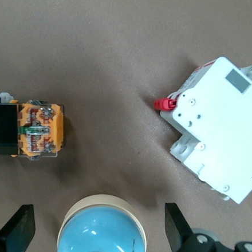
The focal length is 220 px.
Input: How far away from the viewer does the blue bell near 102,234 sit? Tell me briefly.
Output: Roughly 13.3 cm.
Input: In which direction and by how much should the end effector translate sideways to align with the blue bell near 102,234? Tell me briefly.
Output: 0.3 cm right, roughly.
